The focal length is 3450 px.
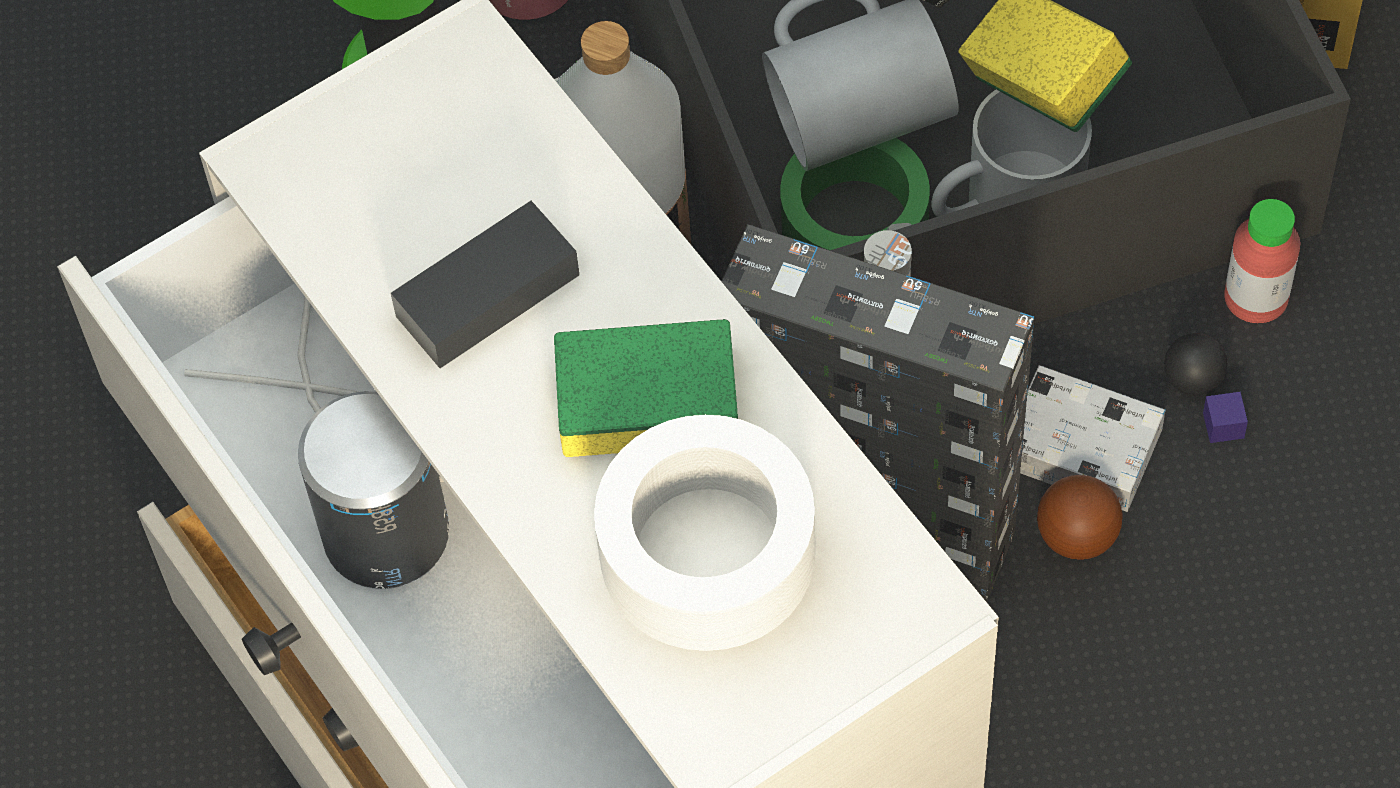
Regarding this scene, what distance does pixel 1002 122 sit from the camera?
243.1cm

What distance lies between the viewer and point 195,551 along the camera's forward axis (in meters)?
2.215

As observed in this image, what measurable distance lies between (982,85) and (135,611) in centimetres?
71.6

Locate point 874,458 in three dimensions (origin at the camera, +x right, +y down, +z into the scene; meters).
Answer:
(0.111, 0.041, 2.191)

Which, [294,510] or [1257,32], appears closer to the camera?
[294,510]

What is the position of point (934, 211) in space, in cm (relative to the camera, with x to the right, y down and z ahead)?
(16.3, -12.7, 240.2)

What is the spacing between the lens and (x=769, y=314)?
6.836ft

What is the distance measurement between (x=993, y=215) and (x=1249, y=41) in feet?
0.953

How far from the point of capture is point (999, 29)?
2.370 metres

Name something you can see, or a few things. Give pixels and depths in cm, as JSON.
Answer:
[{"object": "box", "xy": [1087, 433], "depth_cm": 233.1}]

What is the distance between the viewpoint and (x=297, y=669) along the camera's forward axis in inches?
90.21

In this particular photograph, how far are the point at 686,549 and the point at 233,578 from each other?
58.0 centimetres

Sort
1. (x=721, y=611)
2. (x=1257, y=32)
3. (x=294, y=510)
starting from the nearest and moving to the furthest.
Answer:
(x=721, y=611)
(x=294, y=510)
(x=1257, y=32)

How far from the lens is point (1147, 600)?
7.555 feet

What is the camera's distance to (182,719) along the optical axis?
90.08 inches

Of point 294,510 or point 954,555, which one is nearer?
point 294,510

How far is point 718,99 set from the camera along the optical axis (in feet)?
7.568

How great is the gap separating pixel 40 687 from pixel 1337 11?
1017 millimetres
